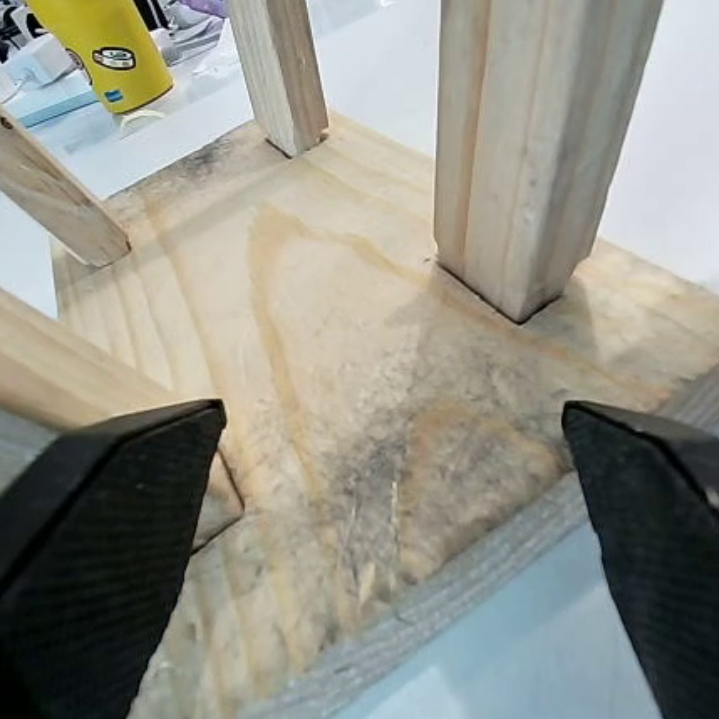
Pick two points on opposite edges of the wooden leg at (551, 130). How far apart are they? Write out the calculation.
True size ≈ 4.1 cm
Opposite edges: (440, 126), (624, 133)
Apparent size = √((624 - 440)² + (133 - 126)²) = 184 px
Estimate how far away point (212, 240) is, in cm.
19.4
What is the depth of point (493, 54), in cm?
10.3
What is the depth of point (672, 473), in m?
0.064
